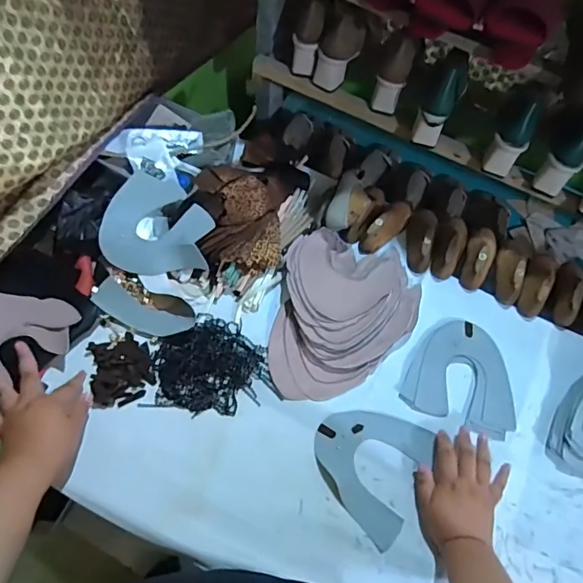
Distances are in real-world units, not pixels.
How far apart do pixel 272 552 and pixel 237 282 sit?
398mm

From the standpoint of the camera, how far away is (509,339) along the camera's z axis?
2.550 feet

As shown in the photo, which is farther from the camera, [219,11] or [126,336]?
[219,11]

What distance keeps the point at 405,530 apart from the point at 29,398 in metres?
0.517

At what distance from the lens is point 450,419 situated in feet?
2.311

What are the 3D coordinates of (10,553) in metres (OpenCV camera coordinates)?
(-0.268, 0.250, 0.444)

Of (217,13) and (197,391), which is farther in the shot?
(217,13)

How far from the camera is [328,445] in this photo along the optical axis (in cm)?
67.8

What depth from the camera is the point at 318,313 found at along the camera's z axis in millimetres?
725

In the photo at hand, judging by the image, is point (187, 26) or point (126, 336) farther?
point (187, 26)

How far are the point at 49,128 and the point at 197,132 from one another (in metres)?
0.263

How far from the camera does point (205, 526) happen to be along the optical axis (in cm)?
62.4

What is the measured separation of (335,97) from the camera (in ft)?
3.100

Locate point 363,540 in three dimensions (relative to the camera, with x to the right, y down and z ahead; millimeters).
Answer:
(94, 328, 615)

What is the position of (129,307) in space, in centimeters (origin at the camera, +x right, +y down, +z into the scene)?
(-26.1, 2.5, 74.8)

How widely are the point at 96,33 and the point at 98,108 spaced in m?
0.113

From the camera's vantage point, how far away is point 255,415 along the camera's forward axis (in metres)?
0.692

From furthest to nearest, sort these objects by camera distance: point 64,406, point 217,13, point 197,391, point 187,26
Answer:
point 217,13, point 187,26, point 197,391, point 64,406

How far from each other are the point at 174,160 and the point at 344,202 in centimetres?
31.7

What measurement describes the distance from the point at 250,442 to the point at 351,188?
455mm

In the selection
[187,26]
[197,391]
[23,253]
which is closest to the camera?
[197,391]

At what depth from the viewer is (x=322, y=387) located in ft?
2.347

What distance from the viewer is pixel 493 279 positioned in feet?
2.707
